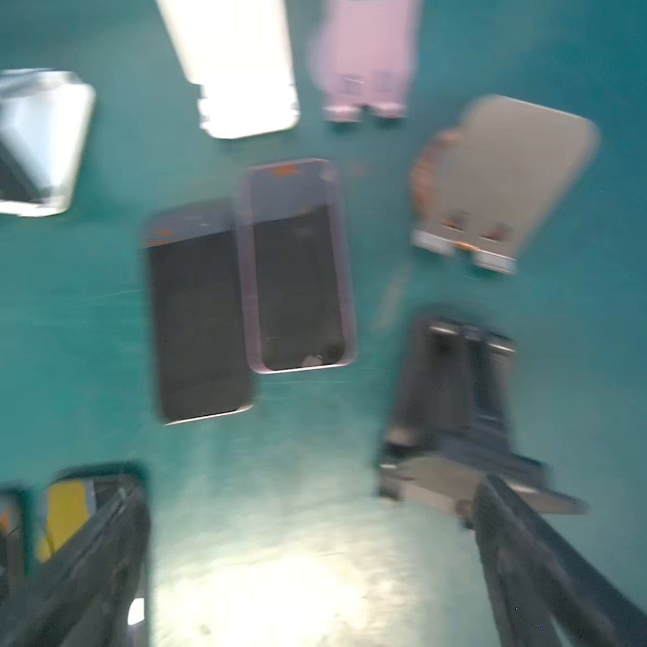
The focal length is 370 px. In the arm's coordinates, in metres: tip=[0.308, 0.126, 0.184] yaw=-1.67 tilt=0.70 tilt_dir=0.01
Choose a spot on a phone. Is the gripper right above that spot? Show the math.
Phone: at (294, 261)
Going straight down, the gripper lands at: (319, 424)
Offset right in the picture ~ -0.017 m
Offset up in the picture ~ 0.111 m
Picture right, in the arm's axes = (cos(yaw), sin(yaw)) = (cos(-1.67), sin(-1.67)) = (-0.099, -0.995)
Picture up, in the arm's axes = (-sin(yaw), cos(yaw)) = (0.995, -0.099)
Move = offset right * picture right + offset up * picture up = -0.017 * (-0.099, -0.995) + 0.111 * (0.995, -0.099) = (0.112, 0.006) m
Goal = tip + move = (0.308, 0.126) + (0.112, 0.006) = (0.420, 0.132) m
Distance to move = sqrt(0.112**2 + 0.006**2) = 0.112 m
Lined up (within 0.02 m)? 0.112 >= 0.02, so no
